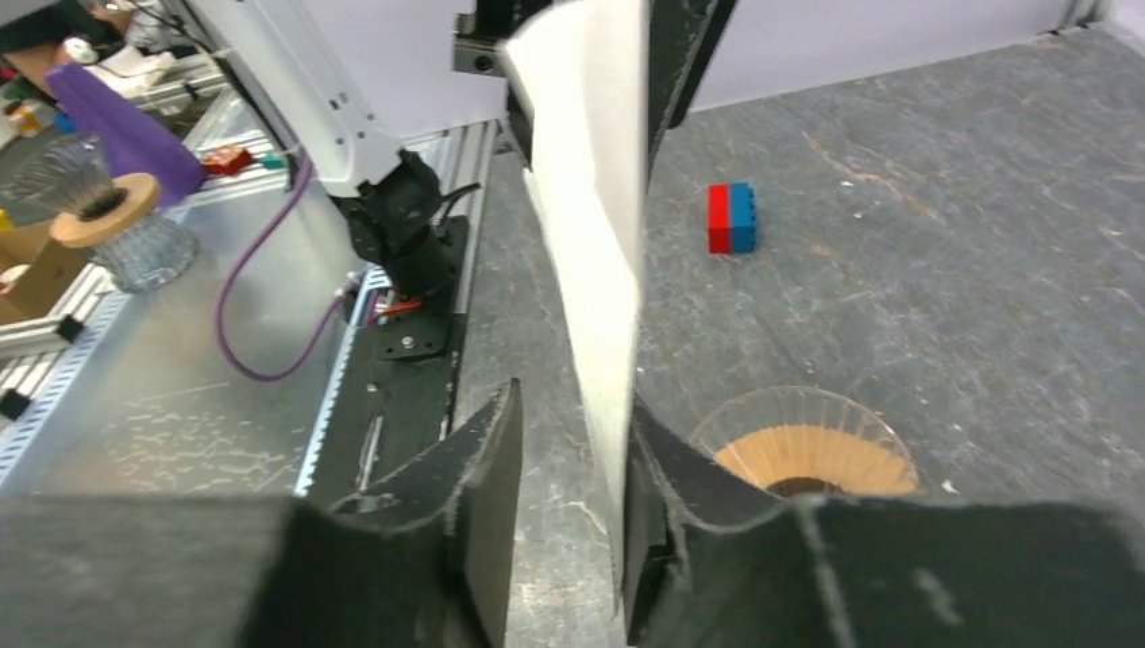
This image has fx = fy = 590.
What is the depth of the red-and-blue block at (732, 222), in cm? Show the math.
Real size ≈ 6.8 cm
Edge pixels: (732, 184), (732, 253)
Size in the image = 253 - 184 = 69 px
Distance from the camera = focal length · real size / size in the image = 590 · 6.8 / 69 = 58.1 cm
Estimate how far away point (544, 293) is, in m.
0.567
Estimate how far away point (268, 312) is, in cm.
64.7
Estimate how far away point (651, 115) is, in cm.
13.7
